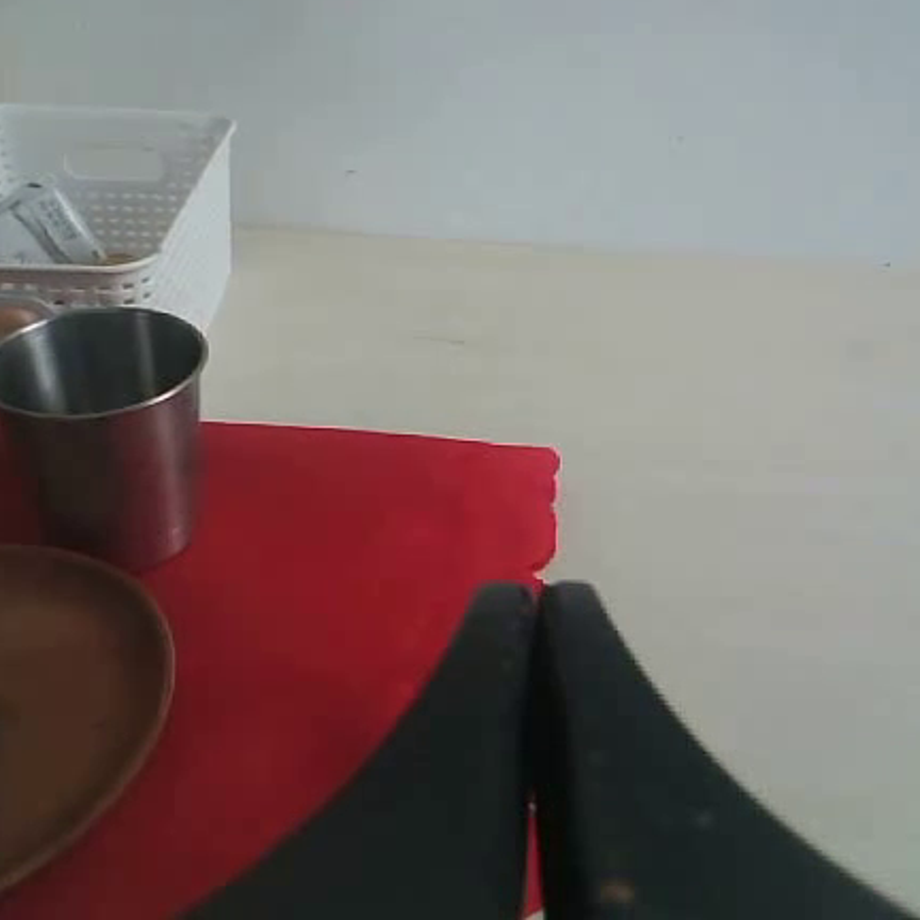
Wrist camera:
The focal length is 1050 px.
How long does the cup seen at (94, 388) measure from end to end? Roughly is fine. 93 mm
